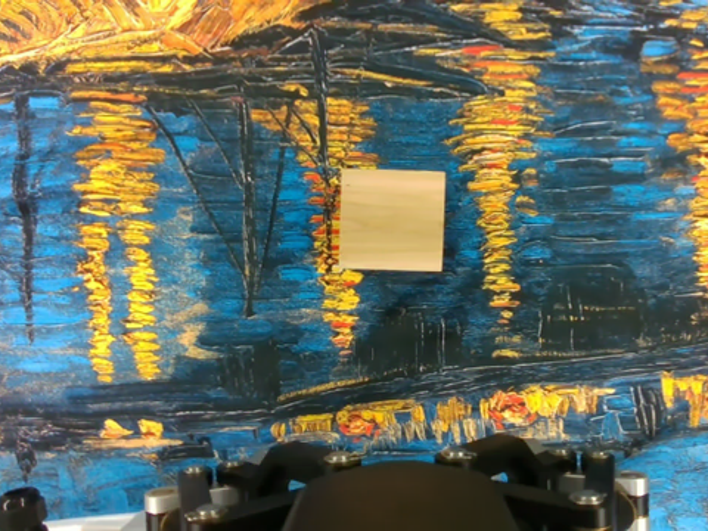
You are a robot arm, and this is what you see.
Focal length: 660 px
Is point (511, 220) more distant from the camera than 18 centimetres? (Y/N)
Y

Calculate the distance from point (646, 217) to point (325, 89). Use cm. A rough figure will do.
23 centimetres

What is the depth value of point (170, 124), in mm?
451 millimetres

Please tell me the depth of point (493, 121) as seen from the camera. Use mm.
435 millimetres

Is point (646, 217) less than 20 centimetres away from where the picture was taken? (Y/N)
N

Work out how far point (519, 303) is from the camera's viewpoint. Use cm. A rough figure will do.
44 centimetres

